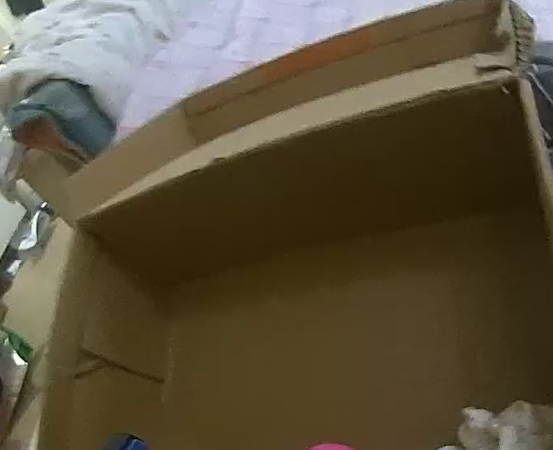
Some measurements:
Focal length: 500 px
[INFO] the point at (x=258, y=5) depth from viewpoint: 0.785 metres
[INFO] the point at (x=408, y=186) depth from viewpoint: 0.271 metres
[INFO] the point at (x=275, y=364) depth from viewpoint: 0.311 metres
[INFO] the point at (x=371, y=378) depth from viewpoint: 0.271 metres
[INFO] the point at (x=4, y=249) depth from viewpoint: 2.560 metres
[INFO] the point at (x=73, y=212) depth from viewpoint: 0.330 metres
